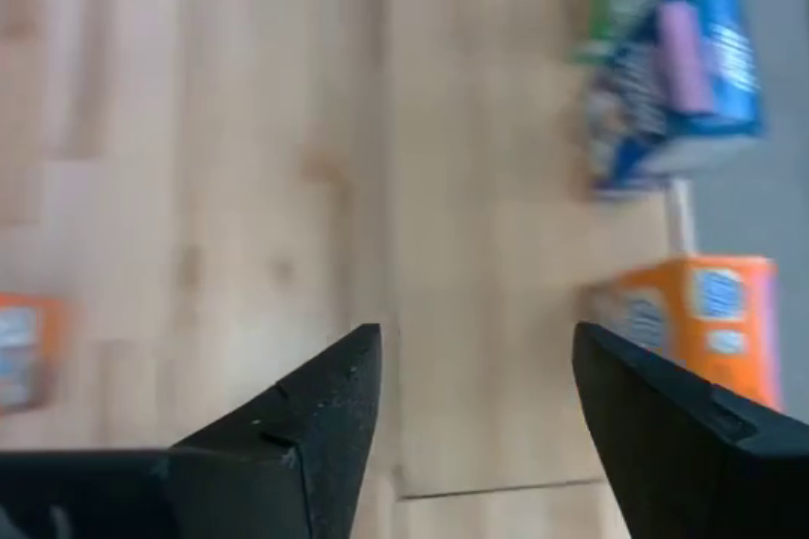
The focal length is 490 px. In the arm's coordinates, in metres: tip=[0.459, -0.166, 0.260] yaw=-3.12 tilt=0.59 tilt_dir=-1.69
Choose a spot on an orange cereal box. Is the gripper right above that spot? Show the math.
Orange cereal box: at (15, 322)
Going straight down, the gripper lands at: (429, 366)
Offset right in the picture ~ -0.251 m
Offset up in the picture ~ 0.024 m
Picture right, in the arm's axes = (cos(yaw), sin(yaw)) = (cos(-3.12), sin(-3.12)) = (-1.000, -0.022)
Picture up, in the arm's axes = (-sin(yaw), cos(yaw)) = (0.022, -1.000)
Move = offset right * picture right + offset up * picture up = -0.251 * (-1.000, -0.022) + 0.024 * (0.022, -1.000) = (0.252, -0.018) m
Goal = tip + move = (0.459, -0.166) + (0.252, -0.018) = (0.711, -0.184) m
Length of the move = sqrt(0.252**2 + (-0.018)**2) = 0.253 m
Lined up (within 0.02 m)? 0.253 >= 0.02, so no
